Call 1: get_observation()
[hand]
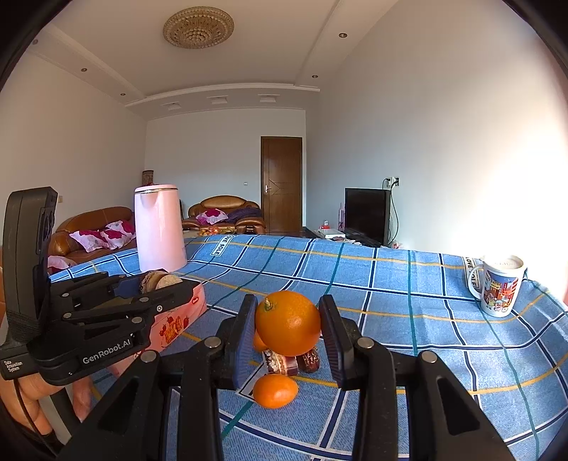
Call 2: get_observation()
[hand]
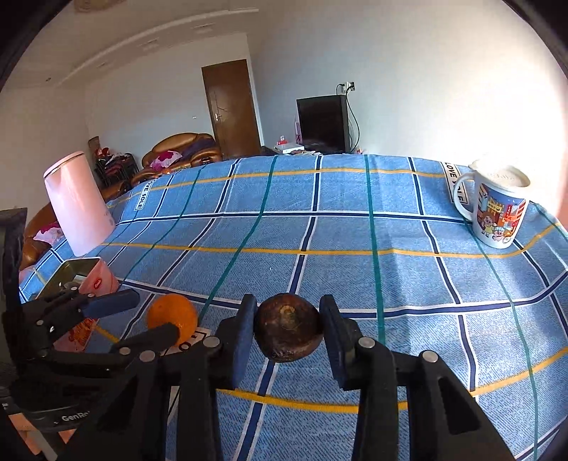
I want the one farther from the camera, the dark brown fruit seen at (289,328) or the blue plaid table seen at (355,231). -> blue plaid table
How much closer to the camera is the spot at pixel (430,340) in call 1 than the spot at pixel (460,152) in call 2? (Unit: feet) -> 1.7
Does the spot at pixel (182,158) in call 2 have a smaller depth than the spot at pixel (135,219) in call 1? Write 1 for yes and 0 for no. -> 0
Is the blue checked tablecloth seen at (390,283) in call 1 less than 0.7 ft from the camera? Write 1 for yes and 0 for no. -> 0
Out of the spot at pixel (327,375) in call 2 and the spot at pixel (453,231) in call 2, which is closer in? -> spot at pixel (327,375) in call 2
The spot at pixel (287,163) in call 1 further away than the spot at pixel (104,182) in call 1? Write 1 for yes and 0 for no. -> 1
